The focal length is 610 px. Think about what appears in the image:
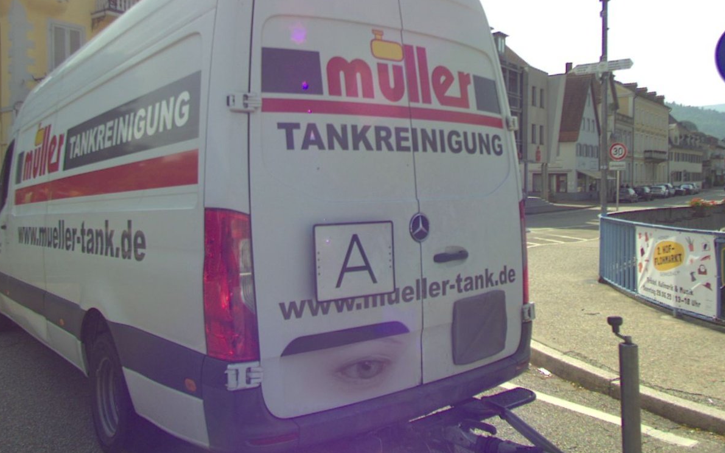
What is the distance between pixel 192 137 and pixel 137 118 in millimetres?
958

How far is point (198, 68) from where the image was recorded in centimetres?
217

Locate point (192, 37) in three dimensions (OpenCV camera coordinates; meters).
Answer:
(-0.76, -0.81, 2.58)

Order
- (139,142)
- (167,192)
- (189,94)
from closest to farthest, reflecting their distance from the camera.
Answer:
(189,94), (167,192), (139,142)

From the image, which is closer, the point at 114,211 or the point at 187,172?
the point at 187,172

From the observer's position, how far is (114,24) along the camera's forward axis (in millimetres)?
3461

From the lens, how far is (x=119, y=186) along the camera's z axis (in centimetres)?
309

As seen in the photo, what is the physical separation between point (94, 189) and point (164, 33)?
3.71 ft

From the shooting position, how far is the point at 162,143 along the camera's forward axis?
2702 mm

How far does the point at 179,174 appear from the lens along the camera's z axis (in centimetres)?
261

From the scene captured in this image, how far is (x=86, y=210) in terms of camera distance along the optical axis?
11.4 ft

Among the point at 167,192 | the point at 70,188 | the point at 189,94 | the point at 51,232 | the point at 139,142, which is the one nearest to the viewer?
the point at 189,94

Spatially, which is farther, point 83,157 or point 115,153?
point 83,157

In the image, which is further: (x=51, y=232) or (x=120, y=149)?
(x=51, y=232)

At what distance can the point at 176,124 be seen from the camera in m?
2.61

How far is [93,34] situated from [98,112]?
27.4 inches

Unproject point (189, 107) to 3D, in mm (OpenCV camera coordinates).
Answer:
(-739, -492, 2496)

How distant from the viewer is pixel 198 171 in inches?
83.2

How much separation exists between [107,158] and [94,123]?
0.37 meters

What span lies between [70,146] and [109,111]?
33.1 inches

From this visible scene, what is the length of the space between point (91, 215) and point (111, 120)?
2.13 ft

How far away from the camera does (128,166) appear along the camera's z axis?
298cm

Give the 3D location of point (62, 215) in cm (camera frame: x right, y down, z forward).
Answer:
(-203, -7, 394)
